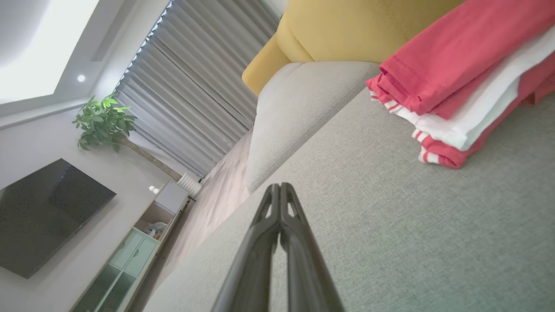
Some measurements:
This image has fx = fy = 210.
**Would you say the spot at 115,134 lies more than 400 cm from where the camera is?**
nope

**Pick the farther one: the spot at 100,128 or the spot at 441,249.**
the spot at 100,128

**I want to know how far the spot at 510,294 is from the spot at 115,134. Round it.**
approx. 375 cm

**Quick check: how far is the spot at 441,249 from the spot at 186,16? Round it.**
approx. 388 cm

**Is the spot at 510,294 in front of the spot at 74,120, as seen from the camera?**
yep

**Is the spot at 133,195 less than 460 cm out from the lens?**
yep

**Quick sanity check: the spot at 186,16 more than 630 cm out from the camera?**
nope

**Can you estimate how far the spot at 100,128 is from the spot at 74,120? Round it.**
approx. 30 cm

